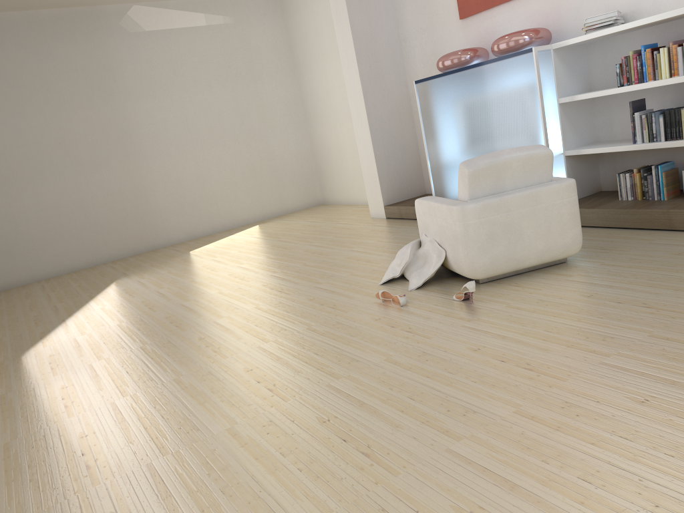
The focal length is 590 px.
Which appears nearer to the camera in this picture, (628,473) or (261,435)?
(628,473)

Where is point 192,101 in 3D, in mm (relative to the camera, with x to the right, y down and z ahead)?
(-2324, -2418, 9221)

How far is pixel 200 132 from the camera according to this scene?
9321 mm

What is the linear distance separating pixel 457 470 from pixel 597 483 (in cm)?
45

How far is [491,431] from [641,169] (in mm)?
3476

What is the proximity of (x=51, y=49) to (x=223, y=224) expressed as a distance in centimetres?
345

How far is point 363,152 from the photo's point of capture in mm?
7625

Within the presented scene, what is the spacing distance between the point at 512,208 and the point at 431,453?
85.5 inches

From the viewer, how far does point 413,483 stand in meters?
2.02

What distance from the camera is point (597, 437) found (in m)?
2.07

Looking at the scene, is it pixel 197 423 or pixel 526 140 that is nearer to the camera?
pixel 197 423

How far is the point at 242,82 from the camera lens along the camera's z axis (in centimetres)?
961

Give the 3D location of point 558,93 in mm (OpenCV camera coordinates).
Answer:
(1909, -1433, 5218)

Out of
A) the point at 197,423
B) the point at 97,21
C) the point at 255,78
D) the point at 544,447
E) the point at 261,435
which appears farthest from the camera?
the point at 255,78

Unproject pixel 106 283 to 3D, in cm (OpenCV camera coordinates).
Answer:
(-280, 32, 705)

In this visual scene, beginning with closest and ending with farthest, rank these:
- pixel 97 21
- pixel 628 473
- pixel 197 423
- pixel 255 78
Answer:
1. pixel 628 473
2. pixel 197 423
3. pixel 97 21
4. pixel 255 78

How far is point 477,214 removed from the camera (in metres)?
3.87

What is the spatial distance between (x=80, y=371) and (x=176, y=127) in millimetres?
5905

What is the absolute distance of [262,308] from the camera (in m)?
4.58

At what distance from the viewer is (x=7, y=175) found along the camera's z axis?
26.4ft

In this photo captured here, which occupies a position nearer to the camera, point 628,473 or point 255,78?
point 628,473

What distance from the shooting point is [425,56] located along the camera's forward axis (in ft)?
23.5

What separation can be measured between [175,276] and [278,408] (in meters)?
4.12
